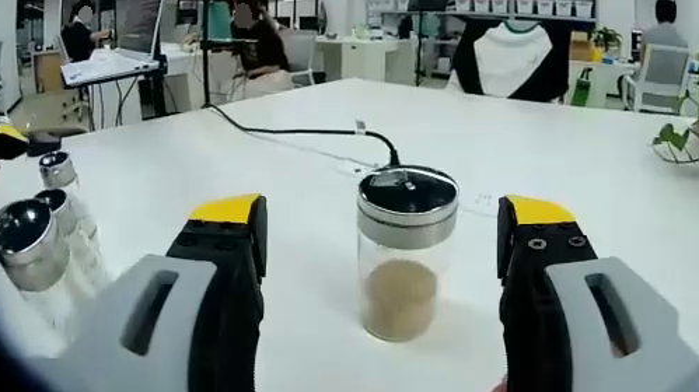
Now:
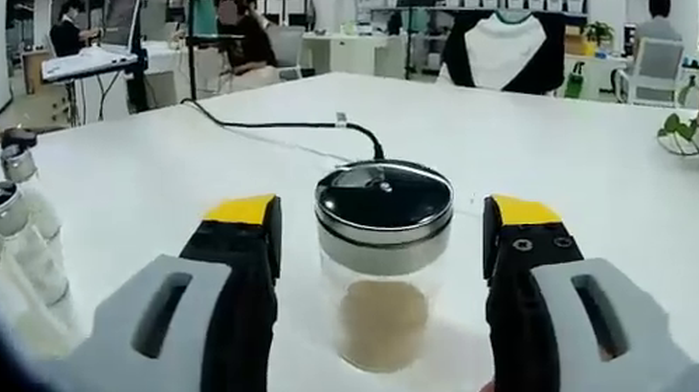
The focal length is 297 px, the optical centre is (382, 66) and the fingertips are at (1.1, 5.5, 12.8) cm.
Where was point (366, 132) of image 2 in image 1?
[384, 139]
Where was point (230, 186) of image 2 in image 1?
[243, 188]
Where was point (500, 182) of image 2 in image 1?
[507, 184]
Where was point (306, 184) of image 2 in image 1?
[327, 186]
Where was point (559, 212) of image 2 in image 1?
[572, 211]
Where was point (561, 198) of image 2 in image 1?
[567, 198]
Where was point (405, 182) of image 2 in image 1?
[422, 182]
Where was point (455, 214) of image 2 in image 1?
[461, 210]
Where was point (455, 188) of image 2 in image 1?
[461, 187]
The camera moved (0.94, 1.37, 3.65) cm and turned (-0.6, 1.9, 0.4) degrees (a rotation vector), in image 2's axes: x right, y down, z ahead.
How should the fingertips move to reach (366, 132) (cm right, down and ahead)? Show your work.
Match in image 1: (384, 139)
Lens distortion: small
Corrected for the turn = (384, 139) rotated by (0.6, -1.9, -0.4) degrees = (375, 136)
Disparity in x = 375 - 366 = 9 px, too small to triangulate
Depth by eye: about 34.6 cm
Right of the camera: about -2.0 cm
Down from the camera: about 7.8 cm
From the fingertips = (right, down, depth) - fingertips = (-2.0, 7.8, 34.6) - (1.1, 5.5, 12.8) = (-3.1, 2.3, 21.8) cm
If I closed now, would that point be between the fingertips? no
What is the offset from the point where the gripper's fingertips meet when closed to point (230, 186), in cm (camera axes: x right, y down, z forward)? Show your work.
Match in image 1: (243, 188)
Lens distortion: too large to triangulate
Depth by eye: about 29.3 cm
Right of the camera: about -17.8 cm
Down from the camera: about 14.1 cm
From the fingertips = (right, down, depth) - fingertips = (-17.8, 14.1, 29.3) - (1.1, 5.5, 12.8) = (-18.9, 8.6, 16.5) cm
If I closed now, would that point be between the fingertips? no
